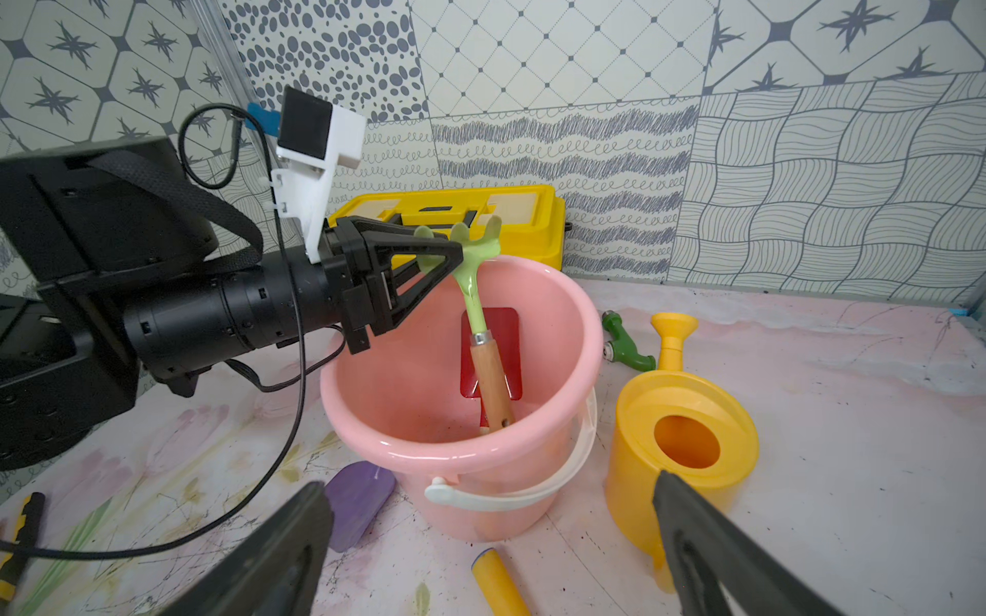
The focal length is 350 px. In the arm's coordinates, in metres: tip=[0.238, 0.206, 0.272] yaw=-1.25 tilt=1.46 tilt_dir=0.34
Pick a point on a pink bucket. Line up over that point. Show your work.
Pink bucket: at (480, 484)
Where the gripper would land: below the picture
Gap right in the picture ≈ -0.020 m
Gap up in the picture ≈ 0.066 m
Picture right, in the arm's axes = (cos(yaw), sin(yaw)) = (cos(-1.25), sin(-1.25)) = (0.315, -0.949)
Picture up, in the arm's axes = (-sin(yaw), cos(yaw)) = (0.949, 0.315)
Move = gap right × picture right + gap up × picture up = -0.020 × (0.315, -0.949) + 0.066 × (0.949, 0.315) = (0.056, 0.040) m
Target = tip + move = (0.238, 0.206) + (0.056, 0.040) = (0.294, 0.246) m
Distance to move = √(0.056² + 0.040²) = 0.069 m
Already lined up (within 0.02 m)? 0.069 ≥ 0.02, so no
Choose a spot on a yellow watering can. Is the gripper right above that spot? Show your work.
Yellow watering can: at (686, 430)
Where the gripper would land: below the picture
Gap right in the picture ≈ 0.132 m
Gap up in the picture ≈ 0.121 m
Picture right, in the arm's axes = (cos(yaw), sin(yaw)) = (cos(-1.25), sin(-1.25)) = (0.315, -0.949)
Picture up, in the arm's axes = (-sin(yaw), cos(yaw)) = (0.949, 0.315)
Move = gap right × picture right + gap up × picture up = 0.132 × (0.315, -0.949) + 0.121 × (0.949, 0.315) = (0.156, -0.087) m
Target = tip + move = (0.238, 0.206) + (0.156, -0.087) = (0.394, 0.119) m
Distance to move = √(0.156² + (-0.087)²) = 0.179 m
Lined up (within 0.02 m)? 0.179 ≥ 0.02, so no
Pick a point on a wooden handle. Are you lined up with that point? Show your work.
Wooden handle: at (491, 377)
Where the gripper would land: below the picture
Gap right in the picture ≈ -0.017 m
Gap up in the picture ≈ 0.166 m
Picture right, in the arm's axes = (cos(yaw), sin(yaw)) = (cos(-1.25), sin(-1.25)) = (0.315, -0.949)
Picture up, in the arm's axes = (-sin(yaw), cos(yaw)) = (0.949, 0.315)
Move = gap right × picture right + gap up × picture up = -0.017 × (0.315, -0.949) + 0.166 × (0.949, 0.315) = (0.152, 0.068) m
Target = tip + move = (0.238, 0.206) + (0.152, 0.068) = (0.390, 0.274) m
Distance to move = √(0.152² + 0.068²) = 0.167 m
Lined up (within 0.02 m)? 0.167 ≥ 0.02, so no
